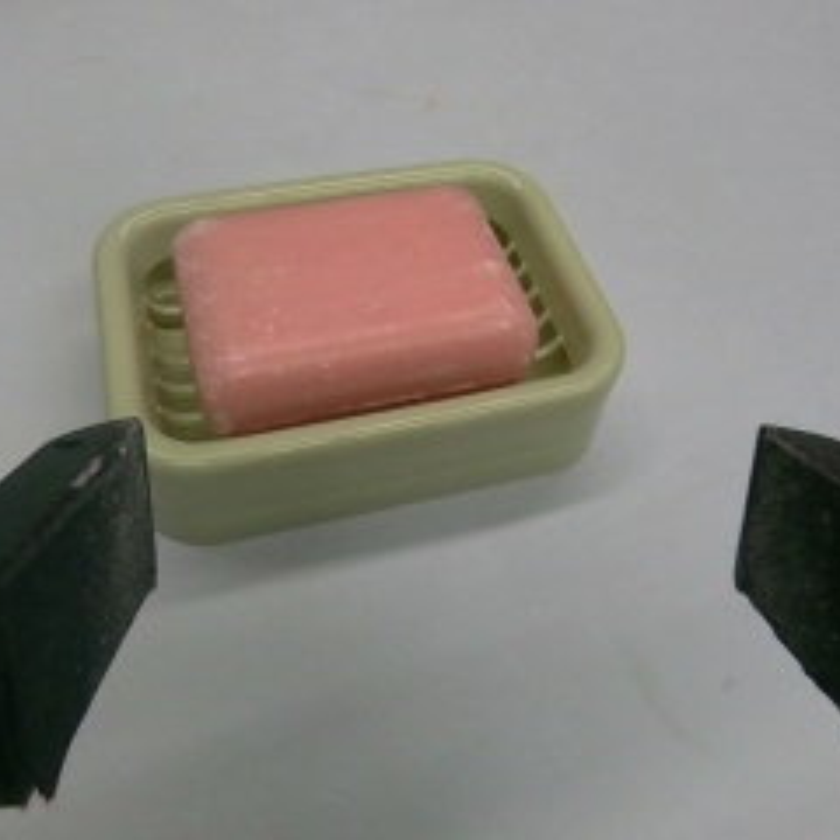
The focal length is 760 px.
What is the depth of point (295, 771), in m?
0.16
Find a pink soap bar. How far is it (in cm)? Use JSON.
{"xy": [351, 306], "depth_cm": 16.6}
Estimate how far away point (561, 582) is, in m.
0.18
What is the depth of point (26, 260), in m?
0.23
